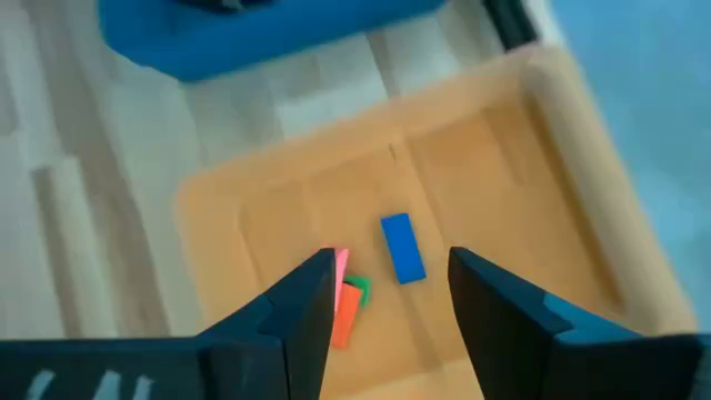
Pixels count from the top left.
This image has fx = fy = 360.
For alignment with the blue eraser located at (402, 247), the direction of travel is right.
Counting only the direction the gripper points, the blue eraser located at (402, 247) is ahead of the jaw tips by 134 millimeters.
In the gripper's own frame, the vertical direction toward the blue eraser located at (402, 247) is down.
